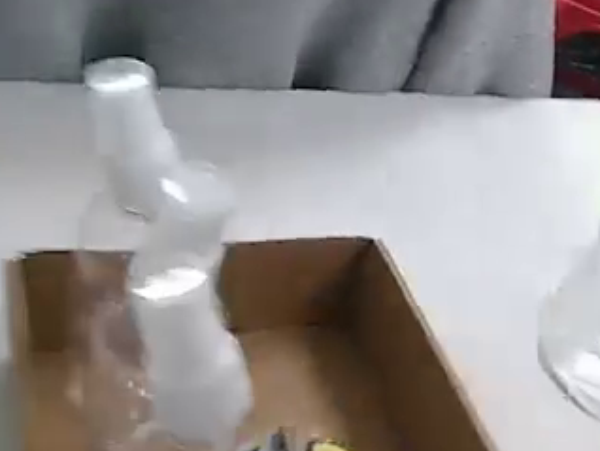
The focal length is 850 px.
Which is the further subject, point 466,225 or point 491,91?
point 491,91

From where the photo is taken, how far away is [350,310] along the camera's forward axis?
40.7 centimetres

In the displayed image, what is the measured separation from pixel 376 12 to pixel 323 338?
0.784 feet

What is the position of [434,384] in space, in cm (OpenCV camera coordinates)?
(5.7, 6.7, 35.2)

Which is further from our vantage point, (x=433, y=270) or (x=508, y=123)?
(x=508, y=123)

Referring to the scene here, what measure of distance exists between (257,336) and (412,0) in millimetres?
259

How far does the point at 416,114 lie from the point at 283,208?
5.91 inches

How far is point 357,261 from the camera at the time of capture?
15.37 inches

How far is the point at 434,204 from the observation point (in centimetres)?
50.2

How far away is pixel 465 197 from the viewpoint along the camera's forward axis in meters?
0.513

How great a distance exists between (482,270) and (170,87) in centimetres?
23.6

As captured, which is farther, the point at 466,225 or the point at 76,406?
the point at 466,225

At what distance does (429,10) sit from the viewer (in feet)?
1.833

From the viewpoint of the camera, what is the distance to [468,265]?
0.462 meters

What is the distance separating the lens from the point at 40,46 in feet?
1.707

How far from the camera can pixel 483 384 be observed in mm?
390

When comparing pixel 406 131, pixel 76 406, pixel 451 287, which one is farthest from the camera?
pixel 406 131

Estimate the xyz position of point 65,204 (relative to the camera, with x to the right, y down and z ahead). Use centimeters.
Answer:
(-12.3, -1.0, 45.8)

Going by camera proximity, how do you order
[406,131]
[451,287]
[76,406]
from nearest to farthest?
[76,406] < [451,287] < [406,131]

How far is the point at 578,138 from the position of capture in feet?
1.917

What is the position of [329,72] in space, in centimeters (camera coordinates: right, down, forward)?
(2.0, -10.3, 58.1)

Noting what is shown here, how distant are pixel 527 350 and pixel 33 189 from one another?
0.887 ft

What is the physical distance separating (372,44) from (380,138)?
65 mm
